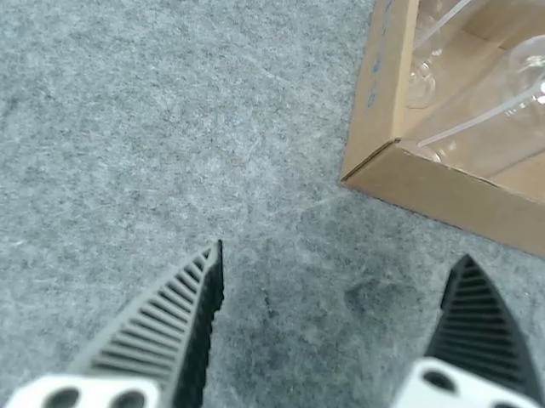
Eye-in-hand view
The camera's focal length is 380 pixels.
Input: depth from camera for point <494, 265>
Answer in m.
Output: Around 0.191m.
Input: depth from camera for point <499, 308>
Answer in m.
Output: Around 0.092m.
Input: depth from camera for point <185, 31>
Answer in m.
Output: Around 0.195m.
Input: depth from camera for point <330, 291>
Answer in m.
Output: Around 0.171m.
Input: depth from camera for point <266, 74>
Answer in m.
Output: Around 0.197m.
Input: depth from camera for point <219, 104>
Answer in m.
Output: Around 0.187m.
